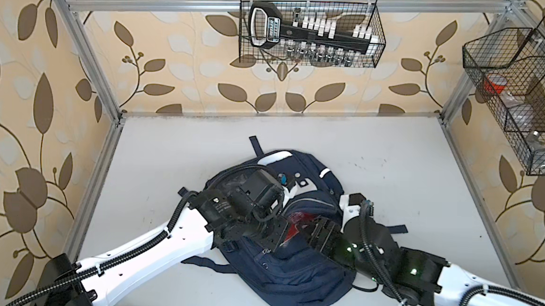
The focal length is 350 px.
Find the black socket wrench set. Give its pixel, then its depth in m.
(296, 34), 0.865 m
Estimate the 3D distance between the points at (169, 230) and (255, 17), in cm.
58.8
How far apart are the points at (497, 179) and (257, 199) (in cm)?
81.9
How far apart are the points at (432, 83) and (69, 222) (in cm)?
122.4
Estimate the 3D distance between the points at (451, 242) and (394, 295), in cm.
47.3
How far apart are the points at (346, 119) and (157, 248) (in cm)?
90.8
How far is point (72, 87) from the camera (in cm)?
103.2
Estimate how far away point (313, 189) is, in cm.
94.1
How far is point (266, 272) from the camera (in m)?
0.786
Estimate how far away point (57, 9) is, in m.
0.938
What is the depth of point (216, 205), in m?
0.547
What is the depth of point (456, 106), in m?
1.203
